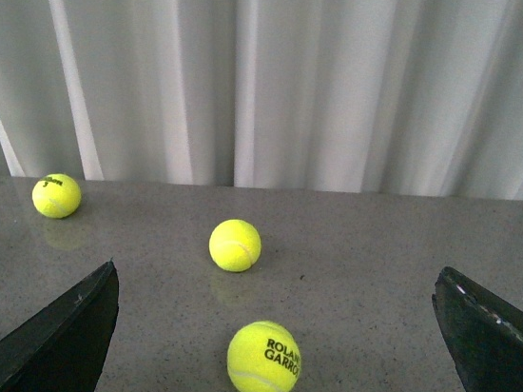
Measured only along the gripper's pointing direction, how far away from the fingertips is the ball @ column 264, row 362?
130 millimeters

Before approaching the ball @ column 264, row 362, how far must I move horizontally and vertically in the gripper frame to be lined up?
right by 14 millimeters and down by 219 millimeters

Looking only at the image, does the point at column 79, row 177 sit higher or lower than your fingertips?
higher

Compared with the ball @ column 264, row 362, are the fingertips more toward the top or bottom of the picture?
top

